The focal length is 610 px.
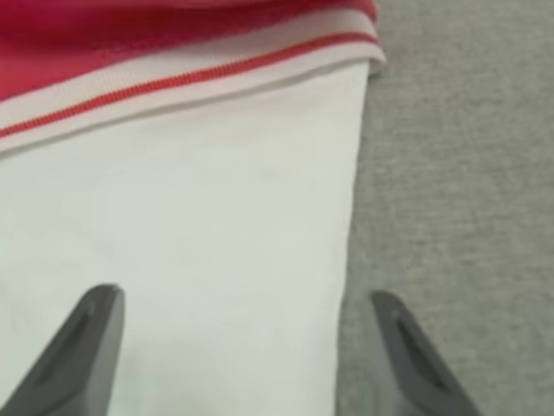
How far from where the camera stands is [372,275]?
0.422ft

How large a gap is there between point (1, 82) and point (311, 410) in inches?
4.46

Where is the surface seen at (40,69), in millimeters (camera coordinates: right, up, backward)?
(-61, 36, -158)

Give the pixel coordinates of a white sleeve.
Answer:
(16, 241)

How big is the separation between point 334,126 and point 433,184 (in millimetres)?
27

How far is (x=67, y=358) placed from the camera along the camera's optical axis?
0.086 metres

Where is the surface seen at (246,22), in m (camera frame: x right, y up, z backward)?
(-0.008, 0.047, -0.160)

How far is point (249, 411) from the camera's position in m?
0.113

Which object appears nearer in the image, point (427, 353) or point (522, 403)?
point (427, 353)

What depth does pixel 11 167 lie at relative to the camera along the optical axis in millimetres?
143

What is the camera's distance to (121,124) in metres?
0.151

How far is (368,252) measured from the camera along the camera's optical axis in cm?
13.2

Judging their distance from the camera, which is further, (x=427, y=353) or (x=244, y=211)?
(x=244, y=211)

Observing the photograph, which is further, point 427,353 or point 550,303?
point 550,303

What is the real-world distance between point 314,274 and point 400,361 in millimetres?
42

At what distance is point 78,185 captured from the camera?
140 millimetres

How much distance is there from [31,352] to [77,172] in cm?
4.5

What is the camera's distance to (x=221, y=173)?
0.468 feet
